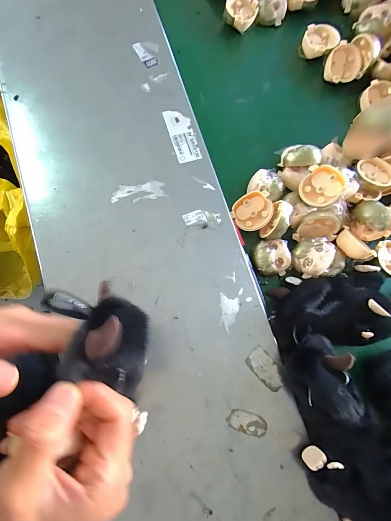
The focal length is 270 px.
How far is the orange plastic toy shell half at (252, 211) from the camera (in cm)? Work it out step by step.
Edge pixels: (231, 212), (273, 212)
Actual size ≈ 5.6 cm
Size in the image = 273 - 231 = 42 px
Depth = focal length × actual size / size in the image = 270 × 5.6 / 42 = 36.0 cm
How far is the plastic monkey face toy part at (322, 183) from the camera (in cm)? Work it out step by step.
Edge pixels: (298, 185), (347, 185)
Actual size ≈ 6.1 cm
Size in the image = 347 - 298 = 49 px
Depth = focal length × actual size / size in the image = 270 × 6.1 / 49 = 33.6 cm
